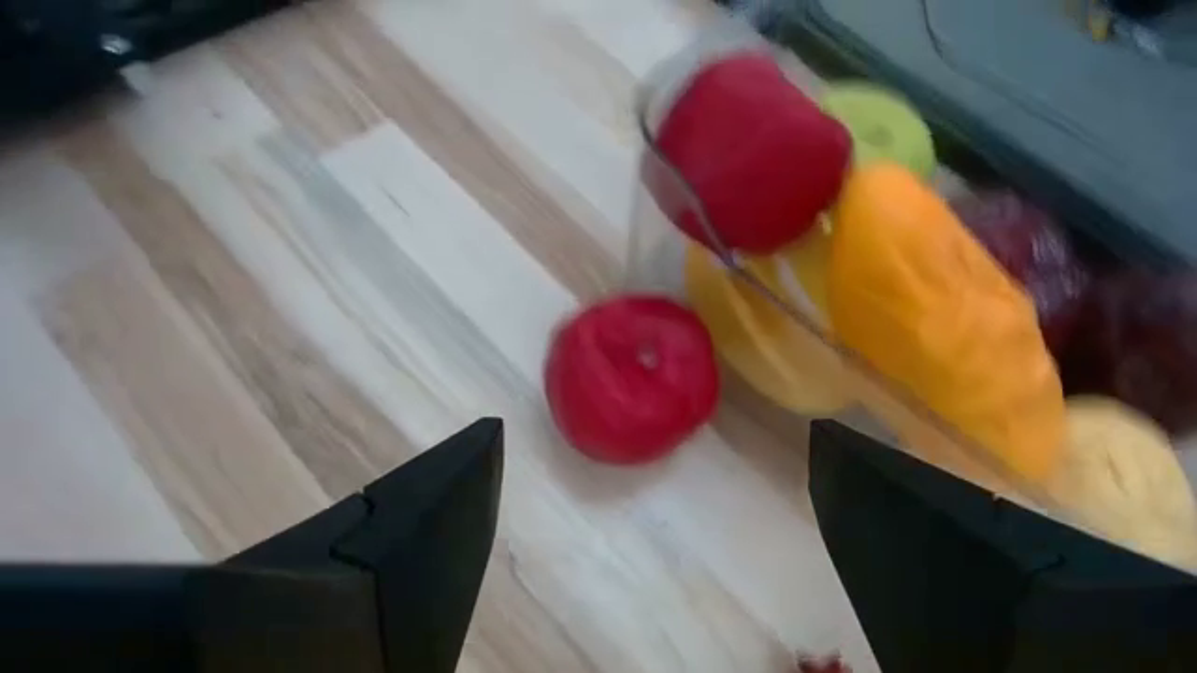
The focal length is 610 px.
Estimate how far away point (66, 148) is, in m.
0.28
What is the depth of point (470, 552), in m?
0.09
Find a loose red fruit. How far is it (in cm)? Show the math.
Position in the image: (634, 376)
Edges: (549, 399), (714, 358)
Apparent span = √((714 − 549)² + (399 − 358)²) = 170 px
Actual span ≈ 6.1 cm
Distance = focal length × actual span ÷ apparent span = 610 × 6.1 ÷ 170 = 21.9 cm
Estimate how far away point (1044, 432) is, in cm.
18.4
